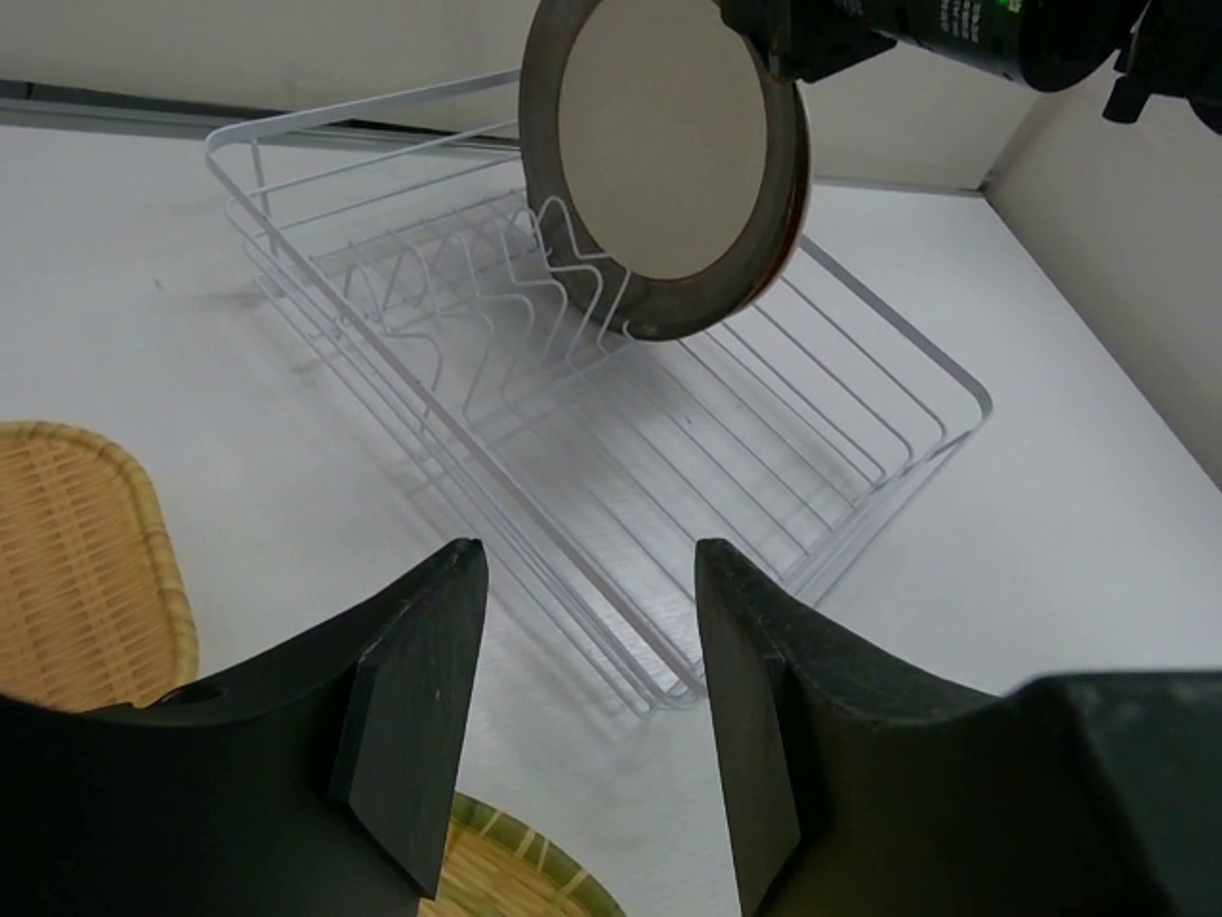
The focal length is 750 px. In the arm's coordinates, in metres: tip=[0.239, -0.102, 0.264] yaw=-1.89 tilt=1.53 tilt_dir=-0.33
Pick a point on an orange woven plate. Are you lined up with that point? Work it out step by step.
Orange woven plate: at (96, 616)
Where the gripper would land if lowered vertically: (448, 822)
Offset right in the picture ≈ -0.174 m
Offset up in the picture ≈ 0.076 m
Picture right, in the arm's axes = (cos(yaw), sin(yaw)) = (cos(-1.89), sin(-1.89)) = (-0.314, -0.949)
Picture up, in the arm's axes = (-sin(yaw), cos(yaw)) = (0.949, -0.314)
Move = offset right · picture right + offset up · picture up = -0.174 · (-0.314, -0.949) + 0.076 · (0.949, -0.314) = (0.127, 0.141) m
New position = tip + move = (0.239, -0.102) + (0.127, 0.141) = (0.366, 0.039) m
Distance to move = √(0.127² + 0.141²) = 0.190 m
Lined up (within 0.02 m)? 0.190 ≥ 0.02, so no
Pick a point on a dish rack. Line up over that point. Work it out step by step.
Dish rack: at (592, 449)
Where the gripper would land if lowered vertically: (448, 822)
Offset right in the picture ≈ 0.068 m
Offset up in the picture ≈ 0.237 m
Picture right, in the arm's axes = (cos(yaw), sin(yaw)) = (cos(-1.89), sin(-1.89)) = (-0.314, -0.949)
Picture up, in the arm's axes = (-sin(yaw), cos(yaw)) = (0.949, -0.314)
Move = offset right · picture right + offset up · picture up = 0.068 · (-0.314, -0.949) + 0.237 · (0.949, -0.314) = (0.204, -0.139) m
New position = tip + move = (0.239, -0.102) + (0.204, -0.139) = (0.443, -0.241) m
Distance to move = √(0.204² + (-0.139)²) = 0.247 m
Lined up to begin with (within 0.02 m)? 0.247 ≥ 0.02, so no
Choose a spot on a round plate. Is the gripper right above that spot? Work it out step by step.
Round plate: at (663, 306)
Where the gripper would land if lowered vertically: (448, 822)
Offset right in the picture ≈ 0.094 m
Offset up in the picture ≈ 0.303 m
Picture right, in the arm's axes = (cos(yaw), sin(yaw)) = (cos(-1.89), sin(-1.89)) = (-0.314, -0.949)
Picture up, in the arm's axes = (-sin(yaw), cos(yaw)) = (0.949, -0.314)
Move = offset right · picture right + offset up · picture up = 0.094 · (-0.314, -0.949) + 0.303 · (0.949, -0.314) = (0.258, -0.184) m
New position = tip + move = (0.239, -0.102) + (0.258, -0.184) = (0.497, -0.286) m
Distance to move = √(0.258² + (-0.184)²) = 0.317 m
Lined up (within 0.02 m)? 0.317 ≥ 0.02, so no
